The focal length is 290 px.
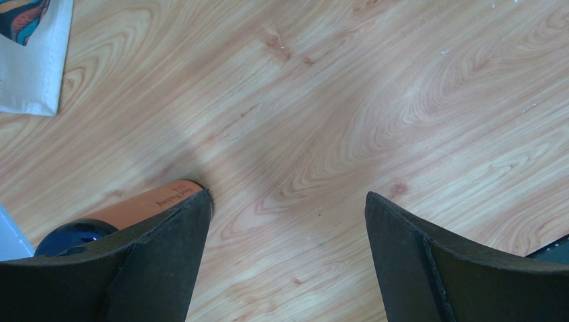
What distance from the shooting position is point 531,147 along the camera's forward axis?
0.253m

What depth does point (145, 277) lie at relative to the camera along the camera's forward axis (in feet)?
0.267

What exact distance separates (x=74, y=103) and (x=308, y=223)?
0.255 metres

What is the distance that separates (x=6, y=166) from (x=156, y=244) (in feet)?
1.058

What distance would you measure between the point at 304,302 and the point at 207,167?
16.3cm

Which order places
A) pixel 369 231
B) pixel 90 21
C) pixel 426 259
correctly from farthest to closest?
1. pixel 90 21
2. pixel 369 231
3. pixel 426 259

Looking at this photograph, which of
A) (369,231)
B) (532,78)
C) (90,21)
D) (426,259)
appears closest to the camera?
(426,259)

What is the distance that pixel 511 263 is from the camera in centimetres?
6.5

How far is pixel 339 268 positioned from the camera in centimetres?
27.9

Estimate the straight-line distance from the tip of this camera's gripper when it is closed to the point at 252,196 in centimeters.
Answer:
13.2

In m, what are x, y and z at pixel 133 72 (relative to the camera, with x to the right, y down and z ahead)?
(-0.148, -0.087, 0.271)

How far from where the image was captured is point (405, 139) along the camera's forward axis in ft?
0.853

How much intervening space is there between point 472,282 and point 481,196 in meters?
0.238

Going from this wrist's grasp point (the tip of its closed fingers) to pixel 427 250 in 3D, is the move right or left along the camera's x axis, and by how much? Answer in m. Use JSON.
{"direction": "right", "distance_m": 0.042}

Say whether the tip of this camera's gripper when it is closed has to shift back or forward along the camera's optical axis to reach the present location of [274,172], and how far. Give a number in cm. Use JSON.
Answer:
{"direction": "forward", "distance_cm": 12.3}

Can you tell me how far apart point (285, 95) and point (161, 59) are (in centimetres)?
12.1

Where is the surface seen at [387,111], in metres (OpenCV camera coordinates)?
(0.087, -0.047, 0.259)

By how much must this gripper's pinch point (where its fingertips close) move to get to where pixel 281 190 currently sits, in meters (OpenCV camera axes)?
(-0.006, 0.007, 0.125)

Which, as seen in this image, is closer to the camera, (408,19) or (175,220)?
(175,220)

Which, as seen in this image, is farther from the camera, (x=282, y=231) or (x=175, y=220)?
(x=282, y=231)

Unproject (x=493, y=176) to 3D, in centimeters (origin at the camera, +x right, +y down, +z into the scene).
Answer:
(18.3, 1.1, 25.8)

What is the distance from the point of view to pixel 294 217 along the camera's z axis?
276 mm

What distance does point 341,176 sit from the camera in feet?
0.880

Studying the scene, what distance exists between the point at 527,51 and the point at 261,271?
1.014 ft

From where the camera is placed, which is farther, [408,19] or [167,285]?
[408,19]

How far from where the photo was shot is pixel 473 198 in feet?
0.858

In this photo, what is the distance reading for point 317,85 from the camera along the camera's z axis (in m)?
0.260
